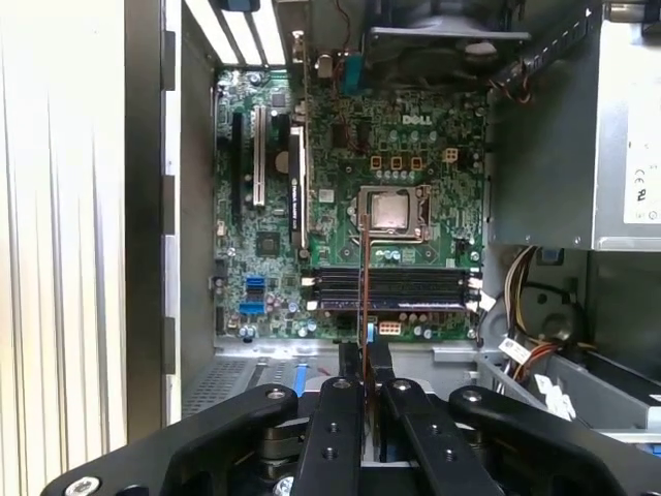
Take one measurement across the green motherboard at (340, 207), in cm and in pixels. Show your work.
True size ≈ 24.5 cm
Opposite edges: (214, 203), (482, 212)
Apparent size = √((482 − 214)² + (212 − 203)²) = 268 px
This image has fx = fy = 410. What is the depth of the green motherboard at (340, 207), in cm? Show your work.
Distance = focal length × true size ÷ apparent size = 410 × 24.5 ÷ 268 = 37.5 cm
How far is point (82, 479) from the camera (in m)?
0.075
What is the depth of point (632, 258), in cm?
32.7
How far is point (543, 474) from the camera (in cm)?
9.2
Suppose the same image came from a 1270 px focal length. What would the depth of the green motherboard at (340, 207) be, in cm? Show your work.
Distance = focal length × true size ÷ apparent size = 1270 × 24.5 ÷ 268 = 116.1 cm
